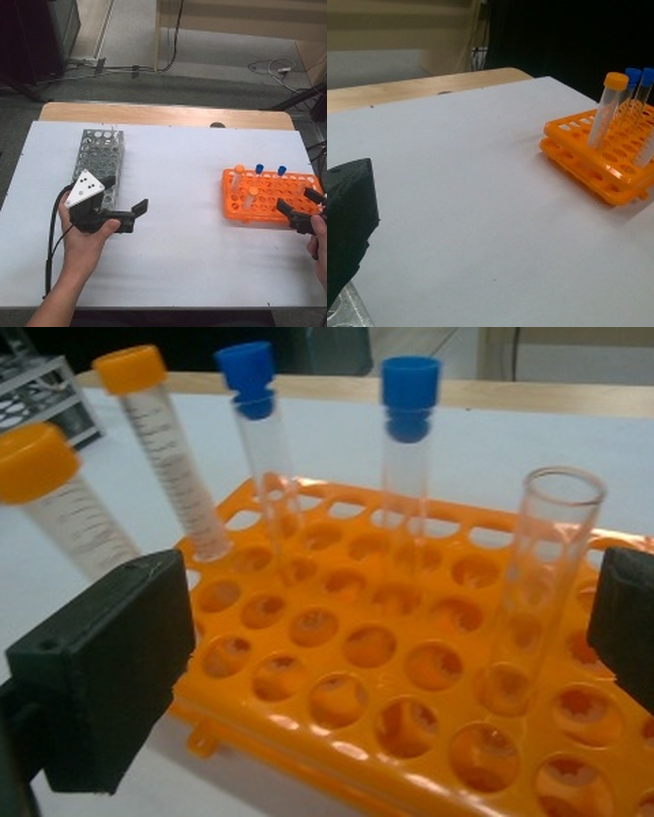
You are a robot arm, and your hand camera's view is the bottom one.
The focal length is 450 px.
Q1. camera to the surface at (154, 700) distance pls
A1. 8 centimeters.

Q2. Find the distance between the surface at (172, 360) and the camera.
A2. 129 centimeters.

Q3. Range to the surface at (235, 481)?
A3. 34 centimeters.

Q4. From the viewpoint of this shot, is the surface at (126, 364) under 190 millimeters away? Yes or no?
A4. Yes.

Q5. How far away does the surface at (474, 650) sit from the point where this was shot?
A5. 14 centimeters.

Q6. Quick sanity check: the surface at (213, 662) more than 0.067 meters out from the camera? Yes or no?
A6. Yes.

